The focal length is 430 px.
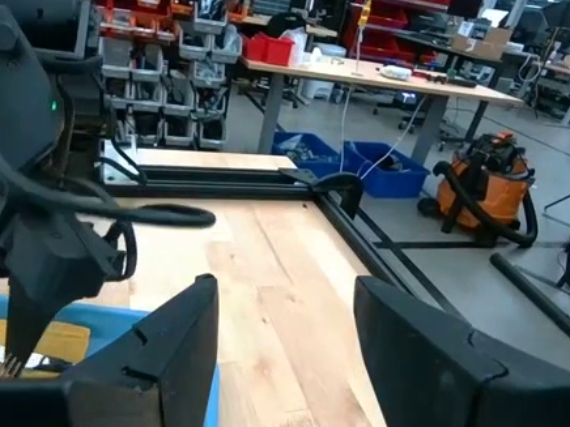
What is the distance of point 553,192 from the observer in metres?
3.452

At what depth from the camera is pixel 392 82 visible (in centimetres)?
236.0

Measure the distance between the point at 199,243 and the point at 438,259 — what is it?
6.648 feet

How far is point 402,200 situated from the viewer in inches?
115.08

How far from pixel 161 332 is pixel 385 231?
248.1 cm

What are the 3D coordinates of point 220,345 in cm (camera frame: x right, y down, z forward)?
(-6.2, 12.5, 39.2)

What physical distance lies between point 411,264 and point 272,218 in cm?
174.2

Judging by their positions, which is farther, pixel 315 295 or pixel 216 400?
pixel 315 295

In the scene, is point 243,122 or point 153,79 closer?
point 153,79

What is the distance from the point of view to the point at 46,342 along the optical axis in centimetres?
33.1

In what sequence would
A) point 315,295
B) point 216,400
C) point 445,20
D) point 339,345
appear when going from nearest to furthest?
point 216,400 → point 339,345 → point 315,295 → point 445,20

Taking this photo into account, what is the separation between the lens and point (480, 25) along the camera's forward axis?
11.675 feet

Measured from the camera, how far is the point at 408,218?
106.26 inches

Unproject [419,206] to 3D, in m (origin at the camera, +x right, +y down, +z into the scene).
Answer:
(0.854, -0.040, 2.822)

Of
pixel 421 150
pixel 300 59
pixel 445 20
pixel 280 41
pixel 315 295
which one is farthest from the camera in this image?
pixel 445 20

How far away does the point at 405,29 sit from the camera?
444.7 centimetres

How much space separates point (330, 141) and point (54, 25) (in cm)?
315.6

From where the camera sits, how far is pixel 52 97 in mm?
188

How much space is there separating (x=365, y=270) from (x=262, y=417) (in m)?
0.267

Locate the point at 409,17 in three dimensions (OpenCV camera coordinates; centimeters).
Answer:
(125.6, -199.8, 445.8)

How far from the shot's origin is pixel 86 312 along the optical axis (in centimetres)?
36.0

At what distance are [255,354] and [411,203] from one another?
2.667 meters

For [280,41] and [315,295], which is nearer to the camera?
[315,295]
